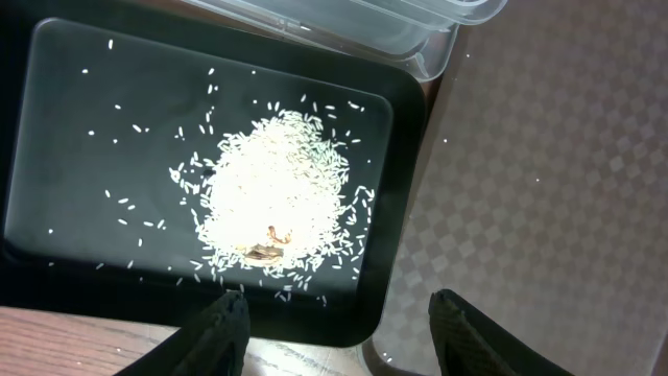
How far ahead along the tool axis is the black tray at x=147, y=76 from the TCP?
17 cm

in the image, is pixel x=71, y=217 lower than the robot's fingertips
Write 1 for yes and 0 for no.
0

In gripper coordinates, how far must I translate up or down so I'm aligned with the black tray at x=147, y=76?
4 cm up

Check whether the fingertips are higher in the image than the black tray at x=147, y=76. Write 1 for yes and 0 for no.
0

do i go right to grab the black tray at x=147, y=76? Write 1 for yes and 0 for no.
0

